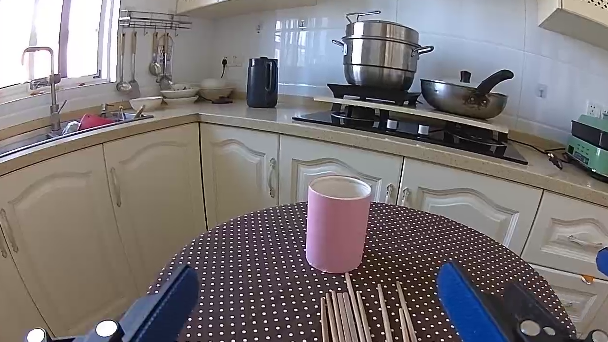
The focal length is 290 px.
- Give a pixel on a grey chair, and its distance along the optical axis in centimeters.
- I don't see the grey chair anywhere in the frame.
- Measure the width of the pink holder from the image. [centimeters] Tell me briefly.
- The pink holder: about 7.8cm.
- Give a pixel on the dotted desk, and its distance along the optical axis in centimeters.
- (238, 292), 33.1cm
